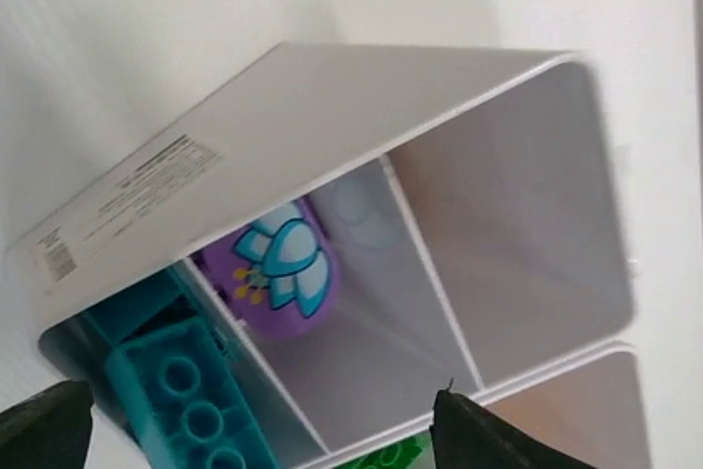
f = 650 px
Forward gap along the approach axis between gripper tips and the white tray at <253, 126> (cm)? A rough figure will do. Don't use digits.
Nine centimetres.
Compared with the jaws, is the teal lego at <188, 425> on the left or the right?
Left.
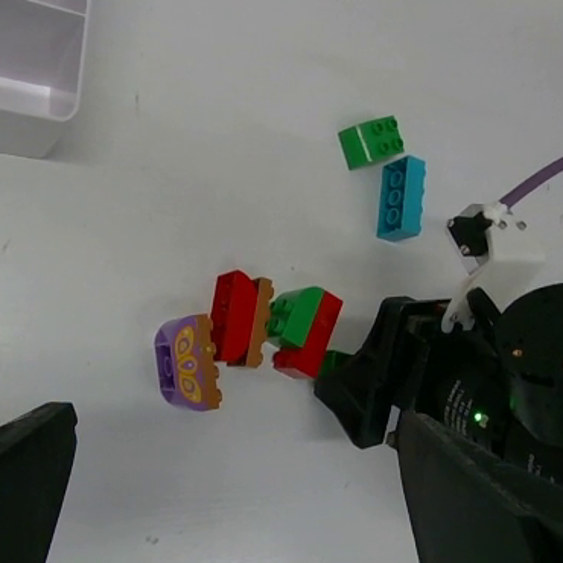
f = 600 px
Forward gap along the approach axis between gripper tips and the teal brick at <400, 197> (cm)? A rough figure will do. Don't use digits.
Thirty-three centimetres.
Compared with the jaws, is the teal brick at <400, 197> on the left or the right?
Right.
